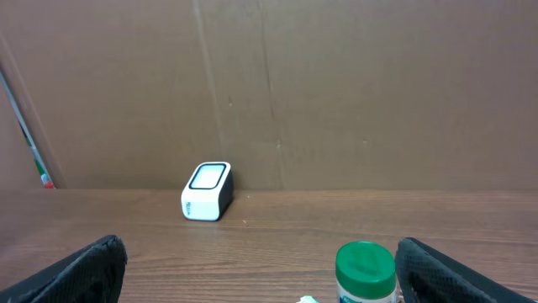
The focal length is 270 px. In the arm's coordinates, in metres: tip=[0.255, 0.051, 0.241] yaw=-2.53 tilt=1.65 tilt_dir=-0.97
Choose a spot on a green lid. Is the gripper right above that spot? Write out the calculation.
Green lid: pixel (365, 260)
Spot straight below the gripper: below the picture
Gap right in the picture ≈ 0.089 m
Gap up in the picture ≈ 0.171 m
Picture right, in the arm's axes = (cos(yaw), sin(yaw)) = (cos(-2.53), sin(-2.53)) = (-0.819, -0.574)
Picture up, in the arm's axes = (-sin(yaw), cos(yaw)) = (0.574, -0.819)
Move = gap right × picture right + gap up × picture up = 0.089 × (-0.819, -0.574) + 0.171 × (0.574, -0.819) = (0.025, -0.191) m
Goal = tip + move = (0.255, 0.051) + (0.025, -0.191) = (0.280, -0.140) m
Length of the move = √(0.025² + (-0.191)²) = 0.193 m
Lined up (within 0.02 m)? 0.193 ≥ 0.02, so no
